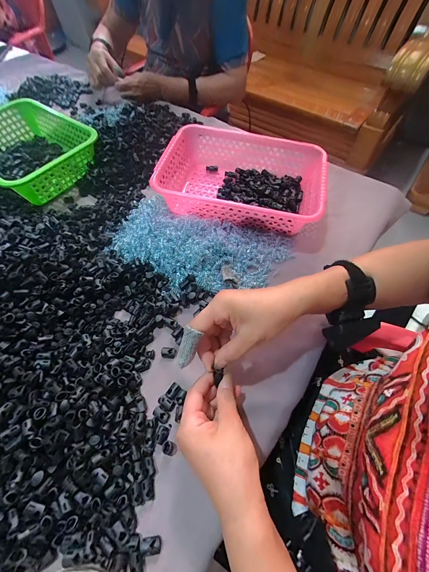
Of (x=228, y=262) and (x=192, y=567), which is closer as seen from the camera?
(x=192, y=567)

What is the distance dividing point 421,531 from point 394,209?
57.2cm

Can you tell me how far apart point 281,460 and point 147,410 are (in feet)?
0.69

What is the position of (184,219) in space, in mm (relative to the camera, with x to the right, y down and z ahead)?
(-56, -123, 462)

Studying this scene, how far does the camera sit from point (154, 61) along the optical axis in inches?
33.99

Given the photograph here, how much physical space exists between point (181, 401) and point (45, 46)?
2098 mm

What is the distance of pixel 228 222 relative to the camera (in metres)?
0.48

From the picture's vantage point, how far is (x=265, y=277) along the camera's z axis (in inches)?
16.89

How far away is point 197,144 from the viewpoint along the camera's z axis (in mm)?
556

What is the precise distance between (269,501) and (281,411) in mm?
131

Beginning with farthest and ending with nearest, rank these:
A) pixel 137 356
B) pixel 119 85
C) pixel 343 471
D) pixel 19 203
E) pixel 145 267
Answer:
pixel 119 85 > pixel 19 203 > pixel 145 267 > pixel 137 356 > pixel 343 471

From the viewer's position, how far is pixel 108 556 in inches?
10.03

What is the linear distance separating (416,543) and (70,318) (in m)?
0.42

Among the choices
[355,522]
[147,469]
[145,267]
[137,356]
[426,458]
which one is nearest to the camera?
[426,458]

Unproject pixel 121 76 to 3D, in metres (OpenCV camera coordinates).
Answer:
(-0.278, -0.623, 0.740)

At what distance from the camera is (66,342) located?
1.170 feet

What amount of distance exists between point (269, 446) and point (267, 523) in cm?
9.5

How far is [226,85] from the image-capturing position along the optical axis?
813 millimetres

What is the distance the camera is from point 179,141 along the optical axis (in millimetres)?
527

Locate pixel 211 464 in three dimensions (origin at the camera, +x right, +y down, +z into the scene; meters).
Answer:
(-0.002, 0.162, 0.225)

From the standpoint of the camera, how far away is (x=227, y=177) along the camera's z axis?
0.56 metres

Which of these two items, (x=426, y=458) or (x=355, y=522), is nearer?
(x=426, y=458)
